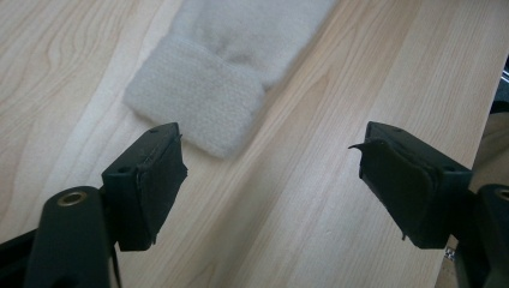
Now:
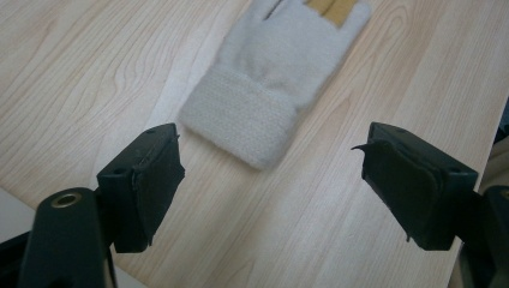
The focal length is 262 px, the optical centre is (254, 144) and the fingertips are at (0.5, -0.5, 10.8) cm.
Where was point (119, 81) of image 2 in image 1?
[53, 56]
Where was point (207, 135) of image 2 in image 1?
[155, 118]
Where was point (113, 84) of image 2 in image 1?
[46, 60]
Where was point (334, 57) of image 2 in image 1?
[309, 26]
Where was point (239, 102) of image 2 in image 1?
[195, 79]
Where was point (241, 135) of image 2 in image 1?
[197, 117]
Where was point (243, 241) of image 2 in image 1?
[202, 242]
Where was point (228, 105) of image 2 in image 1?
[182, 82]
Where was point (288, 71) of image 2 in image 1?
[254, 42]
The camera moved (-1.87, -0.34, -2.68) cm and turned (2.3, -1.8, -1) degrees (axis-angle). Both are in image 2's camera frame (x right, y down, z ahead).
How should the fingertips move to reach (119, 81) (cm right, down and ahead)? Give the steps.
Same point in image 1: (53, 56)
Lens distortion: small
Without the rotation = (53, 56) rotated by (-2.3, 1.8, 1) degrees = (70, 66)
Disparity in x = 70 − 119 = -49 px
Pixels from centre = 70 − 254 = -184 px
Depth = (focal length × move right − pixels from centre × move ahead) ÷ disparity = (262 × (-1.87) − (-184) × (-2.68)) ÷ (-49) = (-489.94 − 493.12) ÷ (-49) = -983.06 ÷ (-49) = 20.1 cm
Right of the camera ≈ -10.5 cm
Down from the camera ≈ -4.9 cm
From the fingertips = (right, down, depth) − fingertips = (-10.5, -4.9, 20.1) − (0.5, -0.5, 10.8) = (-11.0, -4.4, 9.3) cm
Would the fingertips close on that exact spot? no
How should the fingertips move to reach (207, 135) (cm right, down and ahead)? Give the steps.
Same point in image 1: (155, 118)
Lens distortion: small
Without the rotation = (155, 118) rotated by (-2.3, 1.8, 1) degrees = (165, 127)
Disparity in x = 165 − 207 = -42 px
Pixels from centre = 165 − 254 = -89 px
Depth = (focal length × move right − pixels from centre × move ahead) ÷ disparity = (262 × (-1.87) − (-89) × (-2.68)) ÷ (-42) = (-489.94 − 238.52) ÷ (-42) = -728.46 ÷ (-42) = 17.3 cm
Right of the camera = (x − centre x) × depth ÷ focal length = (207 − 254) × 17.3 ÷ 262 = -3.1 cm
Down from the camera = (y − centre y) × depth ÷ focal length = (135 − 144) × 17.3 ÷ 262 = -0.6 cm
From the fingertips = (right, down, depth) − fingertips = (-3.1, -0.6, 17.3) − (0.5, -0.5, 10.8) = (-3.6, -0.1, 6.5) cm
Would the fingertips close on that exact spot? no
